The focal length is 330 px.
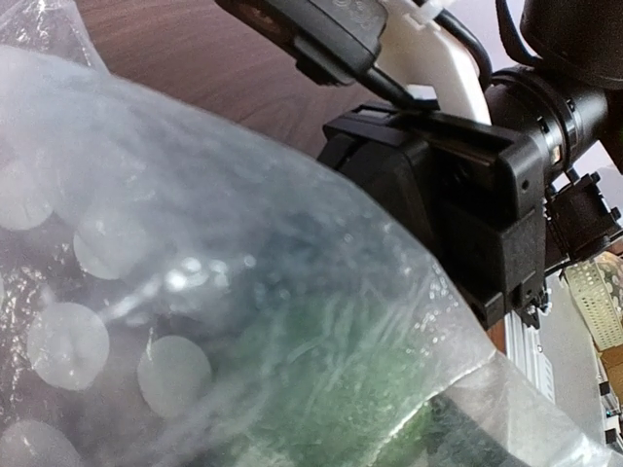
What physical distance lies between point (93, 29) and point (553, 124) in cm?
25.7

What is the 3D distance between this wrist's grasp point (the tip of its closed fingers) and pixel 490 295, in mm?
66

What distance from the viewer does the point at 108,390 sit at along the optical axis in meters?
0.081

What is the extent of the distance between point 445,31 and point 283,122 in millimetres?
148

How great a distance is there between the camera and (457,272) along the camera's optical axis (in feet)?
0.359

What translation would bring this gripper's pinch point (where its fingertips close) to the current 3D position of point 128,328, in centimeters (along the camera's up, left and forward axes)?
(2.5, 6.5, 0.1)

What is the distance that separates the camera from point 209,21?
0.225 meters

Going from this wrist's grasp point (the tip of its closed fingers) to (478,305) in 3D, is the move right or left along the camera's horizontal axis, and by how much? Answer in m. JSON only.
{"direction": "right", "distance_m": 0.051}

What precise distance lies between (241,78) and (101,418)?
21.7cm

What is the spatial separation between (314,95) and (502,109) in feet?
0.604

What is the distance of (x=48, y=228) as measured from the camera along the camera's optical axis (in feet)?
0.293

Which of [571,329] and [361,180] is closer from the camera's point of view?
[361,180]

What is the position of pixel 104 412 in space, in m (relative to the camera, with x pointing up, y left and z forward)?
(-0.052, 0.066, 0.077)

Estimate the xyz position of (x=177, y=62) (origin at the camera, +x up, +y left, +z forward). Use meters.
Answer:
(0.117, 0.092, 0.176)

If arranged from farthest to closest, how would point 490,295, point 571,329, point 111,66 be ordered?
point 571,329 > point 111,66 > point 490,295

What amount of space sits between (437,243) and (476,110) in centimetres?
4.7

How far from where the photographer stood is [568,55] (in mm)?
85

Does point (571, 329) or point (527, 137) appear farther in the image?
point (571, 329)

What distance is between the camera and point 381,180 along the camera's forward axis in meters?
0.095

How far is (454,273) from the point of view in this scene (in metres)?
0.109

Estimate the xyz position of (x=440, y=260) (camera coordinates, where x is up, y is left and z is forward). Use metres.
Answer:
(-0.006, -0.043, 0.112)

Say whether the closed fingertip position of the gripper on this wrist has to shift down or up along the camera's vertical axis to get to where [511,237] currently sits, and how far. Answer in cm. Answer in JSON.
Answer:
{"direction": "up", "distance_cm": 5.5}

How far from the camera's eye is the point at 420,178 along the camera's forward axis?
0.096 meters

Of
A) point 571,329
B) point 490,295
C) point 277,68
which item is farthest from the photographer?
point 571,329

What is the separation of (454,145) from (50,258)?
13.8cm

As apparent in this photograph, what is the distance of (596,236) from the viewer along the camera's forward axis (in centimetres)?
26.8

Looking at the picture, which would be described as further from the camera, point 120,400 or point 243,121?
point 243,121
